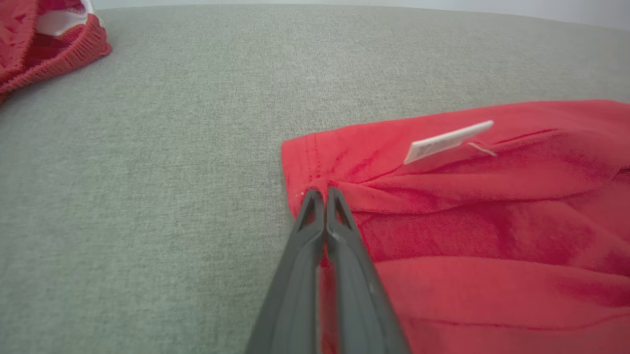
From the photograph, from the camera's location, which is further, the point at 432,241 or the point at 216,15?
the point at 216,15

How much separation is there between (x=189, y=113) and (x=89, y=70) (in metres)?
0.10

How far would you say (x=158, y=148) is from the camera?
0.423ft

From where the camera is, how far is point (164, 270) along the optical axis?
9.9cm

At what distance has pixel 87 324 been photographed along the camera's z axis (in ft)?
0.29

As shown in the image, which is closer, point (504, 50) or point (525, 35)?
point (504, 50)

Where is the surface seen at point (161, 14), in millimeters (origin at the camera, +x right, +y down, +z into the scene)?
(-157, -175, 231)

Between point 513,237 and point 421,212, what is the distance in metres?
0.04

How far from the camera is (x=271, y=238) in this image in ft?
0.35

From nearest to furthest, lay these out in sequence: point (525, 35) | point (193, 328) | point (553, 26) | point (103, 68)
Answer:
1. point (193, 328)
2. point (103, 68)
3. point (525, 35)
4. point (553, 26)

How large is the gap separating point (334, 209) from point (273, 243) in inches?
1.44

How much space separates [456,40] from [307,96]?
0.18 metres

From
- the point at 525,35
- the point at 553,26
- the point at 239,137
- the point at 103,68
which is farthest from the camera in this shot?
the point at 553,26

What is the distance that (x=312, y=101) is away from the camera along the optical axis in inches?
6.09

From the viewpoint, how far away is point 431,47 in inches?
8.24

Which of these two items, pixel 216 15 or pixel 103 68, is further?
pixel 216 15

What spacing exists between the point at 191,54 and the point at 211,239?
15.5 cm

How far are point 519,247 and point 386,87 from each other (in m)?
0.12

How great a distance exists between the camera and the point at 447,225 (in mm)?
110

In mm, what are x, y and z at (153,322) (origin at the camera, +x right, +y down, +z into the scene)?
(-64, 54, 90)

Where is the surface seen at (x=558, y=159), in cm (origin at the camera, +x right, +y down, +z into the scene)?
(12.6, -1.4, 11.8)

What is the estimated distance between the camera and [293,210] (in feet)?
0.36

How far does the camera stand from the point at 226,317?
0.09 meters
